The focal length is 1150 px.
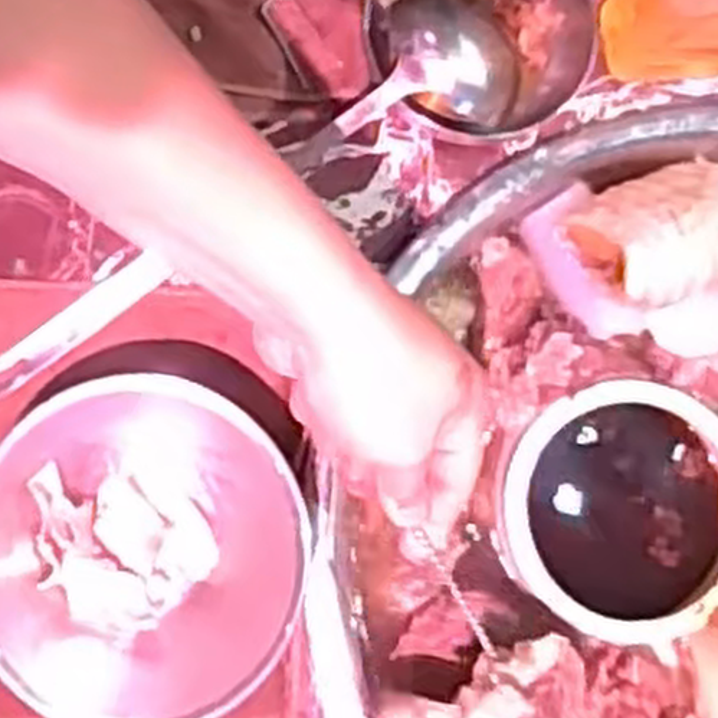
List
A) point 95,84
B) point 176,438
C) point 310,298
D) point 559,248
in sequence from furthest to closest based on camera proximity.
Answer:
point 559,248
point 176,438
point 310,298
point 95,84

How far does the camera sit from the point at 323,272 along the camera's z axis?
428 mm

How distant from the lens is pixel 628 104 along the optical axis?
24.57 inches

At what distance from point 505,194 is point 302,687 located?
263 millimetres

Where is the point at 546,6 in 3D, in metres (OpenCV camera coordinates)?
(0.097, -0.183, 0.597)

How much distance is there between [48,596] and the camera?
542mm

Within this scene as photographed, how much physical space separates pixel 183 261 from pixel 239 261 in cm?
2.3

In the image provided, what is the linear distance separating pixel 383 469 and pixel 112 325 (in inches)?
6.82

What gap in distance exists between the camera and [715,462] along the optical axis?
0.604 metres

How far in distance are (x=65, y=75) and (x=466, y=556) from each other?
346 millimetres

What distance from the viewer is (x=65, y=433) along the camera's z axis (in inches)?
21.01

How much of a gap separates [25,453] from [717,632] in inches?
13.72

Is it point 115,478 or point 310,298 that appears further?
point 115,478

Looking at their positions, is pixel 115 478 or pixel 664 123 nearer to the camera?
pixel 115 478

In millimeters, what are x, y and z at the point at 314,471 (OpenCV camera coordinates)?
(-22, 54, 570)

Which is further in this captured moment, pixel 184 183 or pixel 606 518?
pixel 606 518

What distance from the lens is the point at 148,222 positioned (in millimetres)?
411

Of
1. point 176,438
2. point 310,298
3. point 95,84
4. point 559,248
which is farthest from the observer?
point 559,248

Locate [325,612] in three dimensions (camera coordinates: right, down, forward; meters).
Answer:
(-0.017, 0.118, 0.565)

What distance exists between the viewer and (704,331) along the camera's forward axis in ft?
2.003

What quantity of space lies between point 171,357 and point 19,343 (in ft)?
0.252

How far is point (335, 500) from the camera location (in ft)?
1.881

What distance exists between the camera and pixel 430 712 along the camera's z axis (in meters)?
0.542
